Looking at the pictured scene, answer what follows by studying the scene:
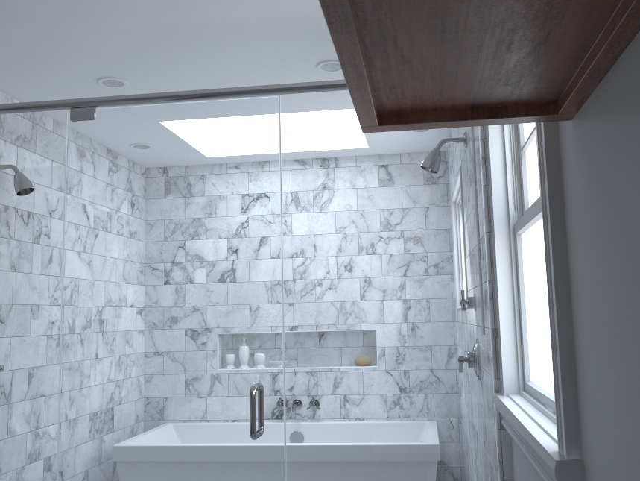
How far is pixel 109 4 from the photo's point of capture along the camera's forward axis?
8.00 feet

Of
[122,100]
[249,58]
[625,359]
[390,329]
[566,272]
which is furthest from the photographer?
[390,329]

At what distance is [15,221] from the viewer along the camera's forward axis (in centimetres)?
602

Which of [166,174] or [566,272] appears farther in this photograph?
[166,174]

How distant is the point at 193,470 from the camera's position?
5.15 meters

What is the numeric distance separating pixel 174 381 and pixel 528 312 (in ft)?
12.9

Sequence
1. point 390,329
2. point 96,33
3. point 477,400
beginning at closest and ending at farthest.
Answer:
1. point 96,33
2. point 477,400
3. point 390,329

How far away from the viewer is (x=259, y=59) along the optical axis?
297 cm

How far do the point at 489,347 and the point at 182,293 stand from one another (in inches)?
129

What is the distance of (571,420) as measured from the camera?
1159mm

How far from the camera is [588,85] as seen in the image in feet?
3.07

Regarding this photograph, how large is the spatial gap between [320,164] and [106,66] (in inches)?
181

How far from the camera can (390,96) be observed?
1.03 metres

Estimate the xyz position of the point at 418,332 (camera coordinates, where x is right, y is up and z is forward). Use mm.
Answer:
(980, -919, 6563)

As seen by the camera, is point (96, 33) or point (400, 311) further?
point (400, 311)

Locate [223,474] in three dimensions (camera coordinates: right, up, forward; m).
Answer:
(-0.74, -1.79, 5.11)

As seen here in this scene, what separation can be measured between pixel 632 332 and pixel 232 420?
18.2 ft

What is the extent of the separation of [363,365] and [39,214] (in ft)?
11.0

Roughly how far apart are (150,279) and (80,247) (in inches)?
32.3

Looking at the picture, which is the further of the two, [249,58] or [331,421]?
[331,421]

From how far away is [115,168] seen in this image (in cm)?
718

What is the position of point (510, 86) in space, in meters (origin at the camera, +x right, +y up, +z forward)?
(0.29, 0.23, 0.99)

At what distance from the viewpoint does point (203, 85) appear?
3290 millimetres
